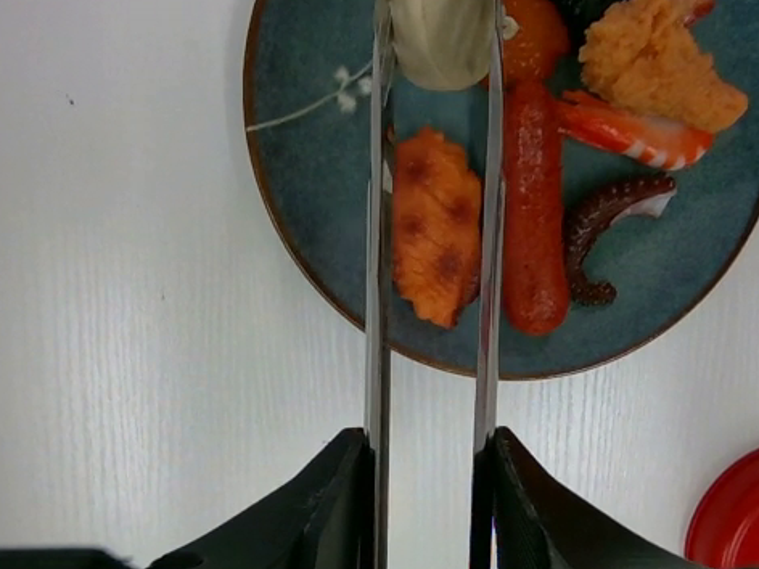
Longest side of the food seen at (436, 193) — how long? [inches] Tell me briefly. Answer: 2.9 in or so.
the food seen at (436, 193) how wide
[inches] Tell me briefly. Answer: Close to 1.3 in.
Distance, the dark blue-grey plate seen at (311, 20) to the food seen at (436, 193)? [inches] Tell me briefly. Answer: Roughly 3.1 in in a straight line.
